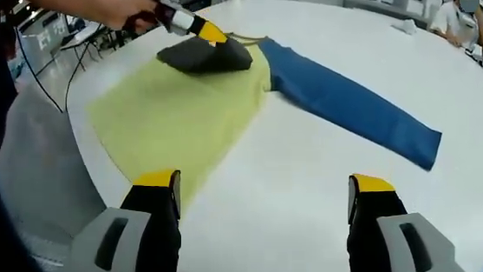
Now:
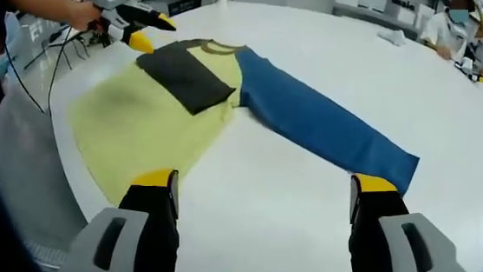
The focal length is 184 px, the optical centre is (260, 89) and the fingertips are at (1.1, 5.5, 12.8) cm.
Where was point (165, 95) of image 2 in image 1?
[192, 85]
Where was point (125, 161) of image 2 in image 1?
[153, 152]
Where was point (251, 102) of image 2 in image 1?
[282, 86]
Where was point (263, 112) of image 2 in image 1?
[295, 95]
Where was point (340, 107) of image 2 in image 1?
[365, 88]
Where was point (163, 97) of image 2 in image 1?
[190, 87]
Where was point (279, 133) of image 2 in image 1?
[312, 112]
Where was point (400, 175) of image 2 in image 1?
[427, 148]
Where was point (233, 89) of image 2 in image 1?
[263, 75]
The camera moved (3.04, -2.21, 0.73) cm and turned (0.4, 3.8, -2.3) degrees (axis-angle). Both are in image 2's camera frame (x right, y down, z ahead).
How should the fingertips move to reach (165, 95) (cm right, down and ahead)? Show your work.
Same point in image 1: (192, 85)
Lens distortion: too large to triangulate
Estimated depth ≈ 30.9 cm
Right of the camera ≈ -17.8 cm
Down from the camera ≈ 1.0 cm
Offset = (right, down, depth) - fingertips = (-17.8, 1.0, 30.9) - (1.1, 5.5, 12.8) = (-18.9, -4.5, 18.1) cm
Is that point where the fingertips would close? no
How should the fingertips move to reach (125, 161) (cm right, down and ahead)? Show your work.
Same point in image 1: (153, 152)
Lens distortion: too large to triangulate
Estimated depth ≈ 18.9 cm
Right of the camera ≈ -18.7 cm
Down from the camera ≈ 9.8 cm
Offset = (right, down, depth) - fingertips = (-18.7, 9.8, 18.9) - (1.1, 5.5, 12.8) = (-19.8, 4.3, 6.1) cm
Is that point where the fingertips would close? no
